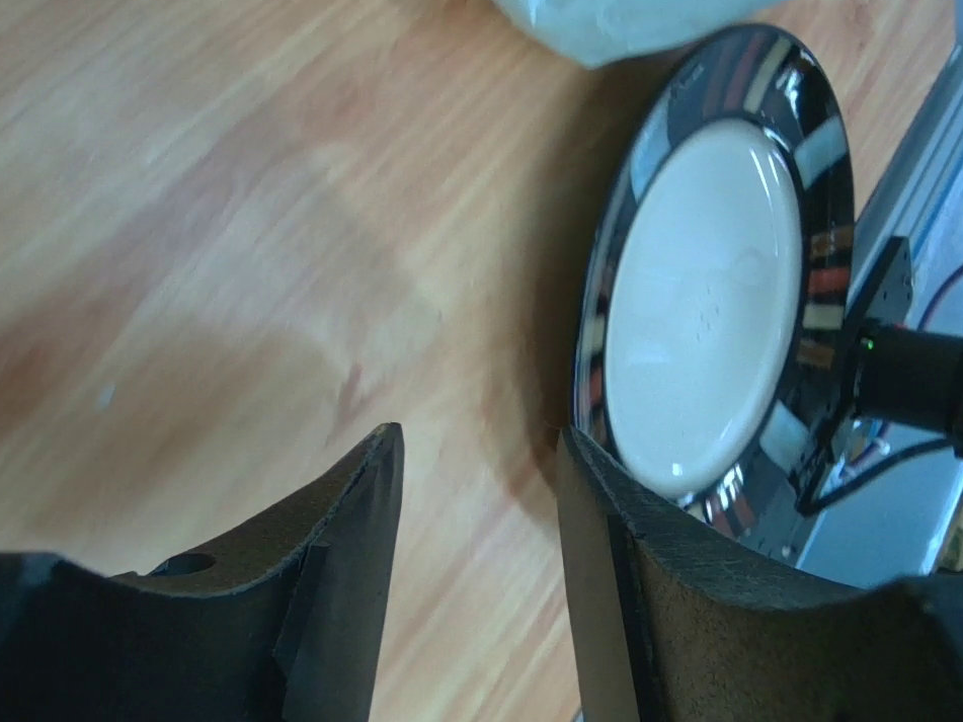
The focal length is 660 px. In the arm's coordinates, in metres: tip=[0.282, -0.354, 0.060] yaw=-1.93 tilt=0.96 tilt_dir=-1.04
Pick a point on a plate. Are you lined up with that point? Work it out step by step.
Plate: pixel (718, 277)
Where the gripper would land if lowered straight down: (360, 404)
Offset right in the image: about 0.197 m
Offset up in the image: about 0.029 m
Image right, in the arm's axes = (cos(yaw), sin(yaw)) = (cos(-1.93), sin(-1.93)) = (-0.352, -0.936)
Image up, in the arm's axes = (-sin(yaw), cos(yaw)) = (0.936, -0.352)
Move = offset right * image right + offset up * image up = 0.197 * (-0.352, -0.936) + 0.029 * (0.936, -0.352) = (-0.042, -0.195) m
New position = tip + move = (0.282, -0.354) + (-0.042, -0.195) = (0.240, -0.549) m
Distance to move = sqrt((-0.042)^2 + (-0.195)^2) = 0.199 m
Lined up (within 0.02 m)? 0.199 >= 0.02, so no
